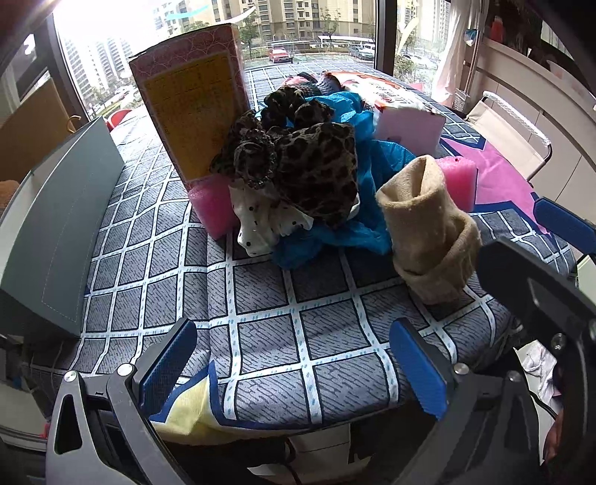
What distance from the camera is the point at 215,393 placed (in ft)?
0.325

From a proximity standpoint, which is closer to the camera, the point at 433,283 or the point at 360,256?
the point at 433,283

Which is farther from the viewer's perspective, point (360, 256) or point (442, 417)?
point (360, 256)

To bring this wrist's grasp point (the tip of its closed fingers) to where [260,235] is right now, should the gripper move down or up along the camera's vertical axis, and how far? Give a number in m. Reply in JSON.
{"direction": "up", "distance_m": 0.046}

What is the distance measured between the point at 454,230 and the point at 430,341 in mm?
67

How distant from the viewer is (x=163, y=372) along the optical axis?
0.070 metres

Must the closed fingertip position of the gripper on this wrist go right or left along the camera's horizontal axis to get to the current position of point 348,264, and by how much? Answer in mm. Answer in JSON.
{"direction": "right", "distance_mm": 37}

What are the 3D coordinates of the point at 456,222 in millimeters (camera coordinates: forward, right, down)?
(95, 85, -17)

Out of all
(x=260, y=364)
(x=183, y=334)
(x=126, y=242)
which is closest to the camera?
(x=183, y=334)

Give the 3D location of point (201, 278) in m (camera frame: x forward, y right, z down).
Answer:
(0.143, -0.060, 0.016)

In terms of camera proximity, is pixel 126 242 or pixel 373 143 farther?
pixel 126 242

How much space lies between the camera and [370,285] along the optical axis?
13.6 centimetres

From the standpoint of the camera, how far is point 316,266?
144mm

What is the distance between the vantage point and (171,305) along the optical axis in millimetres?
132

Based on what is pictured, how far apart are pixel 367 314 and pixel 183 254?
13.1 centimetres

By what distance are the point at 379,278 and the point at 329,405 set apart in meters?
0.082

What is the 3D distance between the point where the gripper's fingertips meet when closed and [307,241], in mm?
44

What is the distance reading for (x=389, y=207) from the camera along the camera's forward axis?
9.7cm

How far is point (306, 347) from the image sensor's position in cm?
11.6

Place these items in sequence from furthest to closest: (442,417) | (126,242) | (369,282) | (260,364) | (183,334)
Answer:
(126,242) > (369,282) > (260,364) > (183,334) > (442,417)

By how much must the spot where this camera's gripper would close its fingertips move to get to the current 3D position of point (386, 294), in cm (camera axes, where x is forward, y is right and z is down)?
(0.2, 5.9, -1.0)

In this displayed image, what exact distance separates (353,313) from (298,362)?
0.042 metres

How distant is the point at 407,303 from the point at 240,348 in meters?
0.104

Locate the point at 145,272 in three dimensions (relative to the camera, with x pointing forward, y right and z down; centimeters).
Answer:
(14.7, -11.0, 1.3)

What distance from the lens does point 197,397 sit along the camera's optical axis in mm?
95

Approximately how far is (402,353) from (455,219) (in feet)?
0.235

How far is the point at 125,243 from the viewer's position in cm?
16.5
